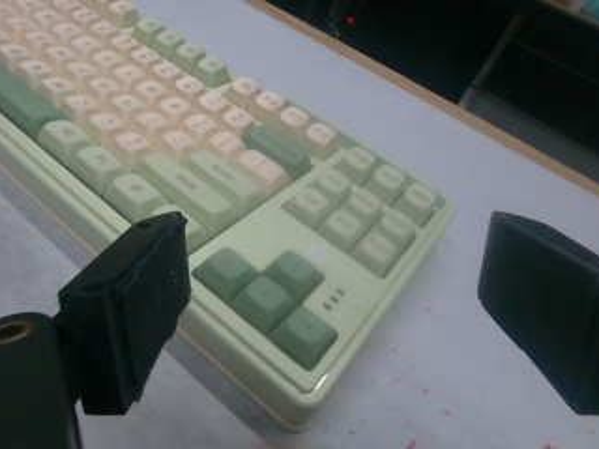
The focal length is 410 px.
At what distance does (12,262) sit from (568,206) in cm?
38.3

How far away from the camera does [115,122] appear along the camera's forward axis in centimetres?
19.3

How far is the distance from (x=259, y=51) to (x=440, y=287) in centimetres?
28.0

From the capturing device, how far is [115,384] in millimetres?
66

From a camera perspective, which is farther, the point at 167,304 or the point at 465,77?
the point at 465,77

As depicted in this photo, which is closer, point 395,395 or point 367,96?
point 395,395

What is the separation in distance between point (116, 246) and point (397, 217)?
0.463ft

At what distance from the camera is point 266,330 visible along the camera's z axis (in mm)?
144

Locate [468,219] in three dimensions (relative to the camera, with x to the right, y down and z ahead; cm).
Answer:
(11.7, -0.3, 27.9)

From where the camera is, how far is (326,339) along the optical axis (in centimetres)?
14.5

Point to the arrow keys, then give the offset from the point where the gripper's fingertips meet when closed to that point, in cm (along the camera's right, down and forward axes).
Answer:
(266, 298), offset (-2.0, 2.3, 3.6)

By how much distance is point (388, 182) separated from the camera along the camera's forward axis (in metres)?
0.210

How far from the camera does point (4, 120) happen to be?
184 mm

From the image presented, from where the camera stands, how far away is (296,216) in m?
0.188

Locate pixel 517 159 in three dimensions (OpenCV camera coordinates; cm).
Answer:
(20.2, -6.0, 37.2)

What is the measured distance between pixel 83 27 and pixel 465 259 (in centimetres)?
27.6

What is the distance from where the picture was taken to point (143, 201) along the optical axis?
0.163 meters

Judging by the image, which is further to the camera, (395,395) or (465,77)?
(465,77)
